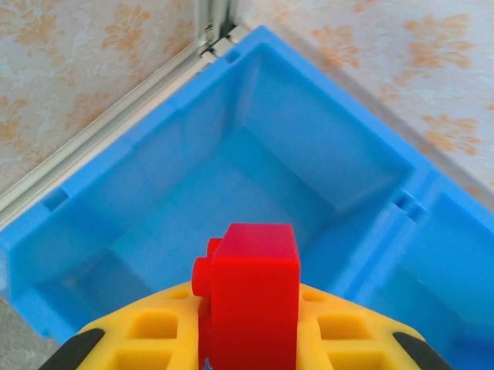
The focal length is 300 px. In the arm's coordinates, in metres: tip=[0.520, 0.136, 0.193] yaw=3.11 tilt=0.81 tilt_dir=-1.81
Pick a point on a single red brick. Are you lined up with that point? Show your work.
Single red brick: at (252, 285)
Spot straight below the gripper: (247, 297)
Gap right in the image ≈ -0.006 m
Gap up in the image ≈ 0.003 m
Image right, in the arm's axes = (cos(yaw), sin(yaw)) = (cos(3.11), sin(3.11)) = (-1.000, 0.032)
Image up, in the arm's axes = (-sin(yaw), cos(yaw)) = (-0.032, -1.000)
Move = gap right · image right + gap up · image up = -0.006 · (-1.000, 0.032) + 0.003 · (-0.032, -1.000) = (0.006, -0.003) m
Target = tip + move = (0.520, 0.136) + (0.006, -0.003) = (0.526, 0.133) m
Distance to move = √(0.006² + (-0.003)²) = 0.007 m
Lined up (within 0.02 m)? 0.007 < 0.02, so yes
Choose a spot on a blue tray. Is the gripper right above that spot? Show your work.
Blue tray: at (340, 92)
Spot straight below the gripper: (247, 297)
Gap right in the image ≈ 0.076 m
Gap up in the image ≈ 0.125 m
Image right, in the arm's axes = (cos(yaw), sin(yaw)) = (cos(3.11), sin(3.11)) = (-1.000, 0.032)
Image up, in the arm's axes = (-sin(yaw), cos(yaw)) = (-0.032, -1.000)
Move = gap right · image right + gap up · image up = 0.076 · (-1.000, 0.032) + 0.125 · (-0.032, -1.000) = (-0.080, -0.123) m
Target = tip + move = (0.520, 0.136) + (-0.080, -0.123) = (0.440, 0.013) m
Distance to move = √((-0.080)² + (-0.123)²) = 0.147 m
Lined up (within 0.02 m)? 0.147 ≥ 0.02, so no
